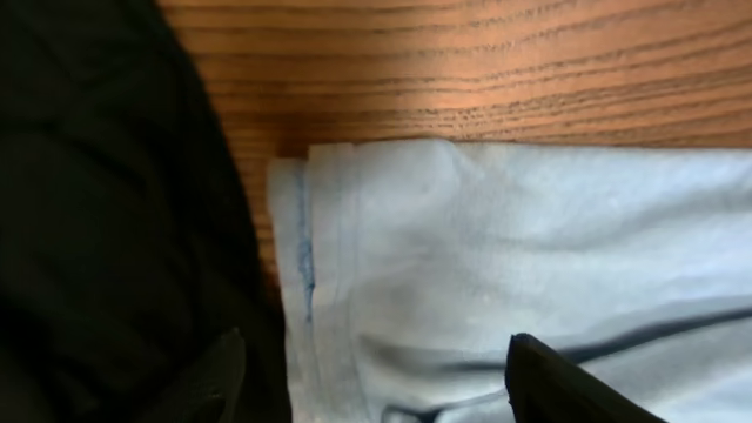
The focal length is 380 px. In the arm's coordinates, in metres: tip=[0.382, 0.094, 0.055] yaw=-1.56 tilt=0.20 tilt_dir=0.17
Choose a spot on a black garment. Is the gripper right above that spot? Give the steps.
Black garment: at (132, 272)
Spot straight below the gripper: (380, 253)
Offset right in the picture ≈ -0.097 m
Offset up in the picture ≈ -0.004 m
Picture right, in the arm's axes = (cos(yaw), sin(yaw)) = (cos(-1.56), sin(-1.56)) = (0.011, -1.000)
Picture up, in the arm's axes = (-sin(yaw), cos(yaw)) = (1.000, 0.011)
Move = offset right · picture right + offset up · picture up = -0.097 · (0.011, -1.000) + (-0.004) · (1.000, 0.011) = (-0.005, 0.097) m
Target = tip + move = (0.382, 0.094) + (-0.005, 0.097) = (0.377, 0.191) m
Distance to move = √((-0.005)² + 0.097²) = 0.097 m
Lined up (within 0.02 m)? 0.097 ≥ 0.02, so no
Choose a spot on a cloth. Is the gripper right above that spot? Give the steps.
Cloth: at (455, 246)
Spot straight below the gripper: (380, 253)
Offset right in the picture ≈ 0.031 m
Offset up in the picture ≈ 0.004 m
Picture right, in the arm's axes = (cos(yaw), sin(yaw)) = (cos(-1.56), sin(-1.56)) = (0.011, -1.000)
Picture up, in the arm's axes = (-sin(yaw), cos(yaw)) = (1.000, 0.011)
Move = offset right · picture right + offset up · picture up = 0.031 · (0.011, -1.000) + 0.004 · (1.000, 0.011) = (0.004, -0.031) m
Target = tip + move = (0.382, 0.094) + (0.004, -0.031) = (0.386, 0.063) m
Distance to move = √(0.004² + (-0.031)²) = 0.031 m
Lined up (within 0.02 m)? 0.031 ≥ 0.02, so no
